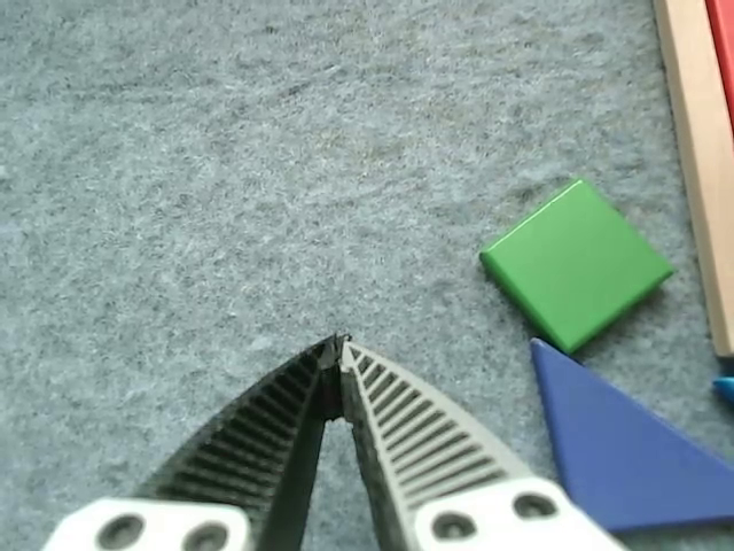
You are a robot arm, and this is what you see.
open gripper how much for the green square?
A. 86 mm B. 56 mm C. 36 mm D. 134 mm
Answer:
C.
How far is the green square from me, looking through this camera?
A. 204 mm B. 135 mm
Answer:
B.
